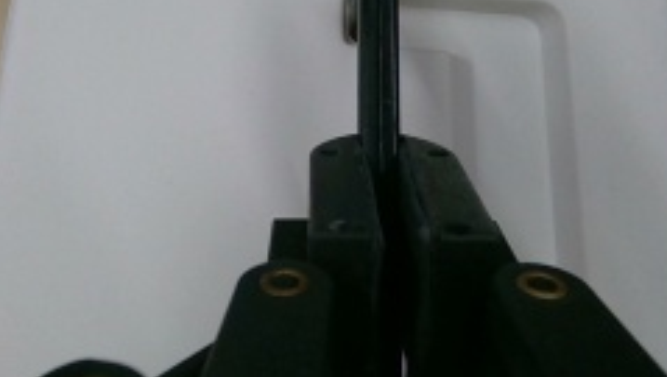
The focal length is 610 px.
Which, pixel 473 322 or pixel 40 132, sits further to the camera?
pixel 40 132

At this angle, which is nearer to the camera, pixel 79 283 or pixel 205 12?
pixel 79 283

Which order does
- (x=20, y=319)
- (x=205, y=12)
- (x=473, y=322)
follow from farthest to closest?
(x=205, y=12) → (x=20, y=319) → (x=473, y=322)

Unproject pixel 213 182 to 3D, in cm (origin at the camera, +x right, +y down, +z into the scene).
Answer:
(-2.5, -0.1, 12.5)

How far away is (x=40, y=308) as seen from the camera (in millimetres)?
114

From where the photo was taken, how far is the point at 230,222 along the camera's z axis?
0.123 m

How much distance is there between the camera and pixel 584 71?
5.70 inches

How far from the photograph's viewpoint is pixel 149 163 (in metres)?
0.124

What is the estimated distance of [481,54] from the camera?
14.9cm

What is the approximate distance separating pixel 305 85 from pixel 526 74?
0.056 meters

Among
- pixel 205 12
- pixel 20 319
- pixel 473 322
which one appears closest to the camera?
pixel 473 322

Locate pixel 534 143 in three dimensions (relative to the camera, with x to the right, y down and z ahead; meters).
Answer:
(0.048, -0.011, 0.144)

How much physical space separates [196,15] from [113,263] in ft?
0.191

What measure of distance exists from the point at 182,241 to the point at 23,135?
0.041 meters

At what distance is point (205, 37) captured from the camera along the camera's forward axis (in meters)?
0.134

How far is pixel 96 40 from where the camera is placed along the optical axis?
13.1 centimetres

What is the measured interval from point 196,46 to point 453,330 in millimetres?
89

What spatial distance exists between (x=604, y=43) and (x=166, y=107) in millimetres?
106

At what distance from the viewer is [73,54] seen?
129mm

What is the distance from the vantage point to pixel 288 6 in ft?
0.457

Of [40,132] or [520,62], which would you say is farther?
[520,62]

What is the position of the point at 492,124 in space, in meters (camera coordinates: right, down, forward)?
(0.037, -0.015, 0.144)
